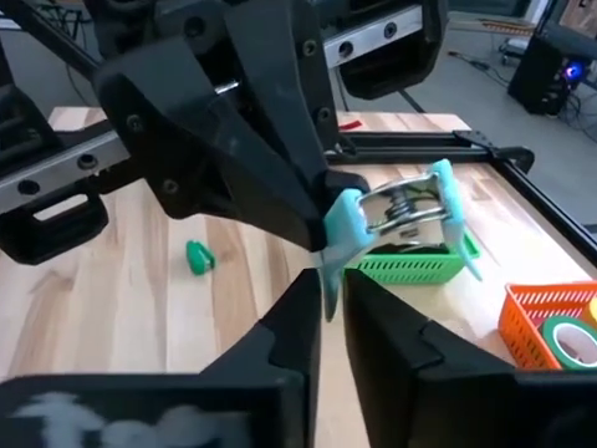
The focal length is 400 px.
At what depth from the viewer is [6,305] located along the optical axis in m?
0.38

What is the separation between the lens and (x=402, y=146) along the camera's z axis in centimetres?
69.0

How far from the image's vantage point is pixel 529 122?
3.04 m

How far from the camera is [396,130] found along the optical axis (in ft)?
2.46

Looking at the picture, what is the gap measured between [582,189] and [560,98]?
3.681ft

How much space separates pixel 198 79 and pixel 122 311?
333 mm

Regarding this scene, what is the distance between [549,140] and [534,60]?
0.74m

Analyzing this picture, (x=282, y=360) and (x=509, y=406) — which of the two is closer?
(x=509, y=406)

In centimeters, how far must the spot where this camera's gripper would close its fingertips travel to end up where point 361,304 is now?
2.2

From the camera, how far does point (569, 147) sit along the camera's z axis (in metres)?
2.80

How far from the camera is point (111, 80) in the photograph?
109mm

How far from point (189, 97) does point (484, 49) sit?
5.00 metres

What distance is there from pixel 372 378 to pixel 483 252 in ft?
1.61

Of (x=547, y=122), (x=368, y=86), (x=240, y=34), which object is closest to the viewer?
(x=240, y=34)

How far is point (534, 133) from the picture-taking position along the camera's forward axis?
9.488 ft

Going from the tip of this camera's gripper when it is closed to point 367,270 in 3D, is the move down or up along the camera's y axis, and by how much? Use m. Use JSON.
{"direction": "down", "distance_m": 0.031}

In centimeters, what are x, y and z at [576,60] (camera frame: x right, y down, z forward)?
(204.5, -120.2, 293.2)

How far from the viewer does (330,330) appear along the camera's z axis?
0.40 m

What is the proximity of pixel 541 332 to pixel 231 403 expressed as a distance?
40.8 cm

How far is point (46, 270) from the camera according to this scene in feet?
1.35

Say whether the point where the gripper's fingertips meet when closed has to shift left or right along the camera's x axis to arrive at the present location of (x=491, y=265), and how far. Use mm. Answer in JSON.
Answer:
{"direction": "right", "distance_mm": 229}

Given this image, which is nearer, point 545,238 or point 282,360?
point 282,360

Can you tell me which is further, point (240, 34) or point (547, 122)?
point (547, 122)

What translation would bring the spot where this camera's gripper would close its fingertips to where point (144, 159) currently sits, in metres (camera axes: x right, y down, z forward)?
(-0.058, -0.038, 0.015)

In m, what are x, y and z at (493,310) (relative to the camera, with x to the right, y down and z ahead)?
(0.215, 0.096, 0.444)

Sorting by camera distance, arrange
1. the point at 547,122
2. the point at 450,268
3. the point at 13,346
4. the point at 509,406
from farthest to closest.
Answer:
the point at 547,122 > the point at 450,268 > the point at 13,346 > the point at 509,406

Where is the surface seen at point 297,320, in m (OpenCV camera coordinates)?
(0.000, 0.018, 0.075)
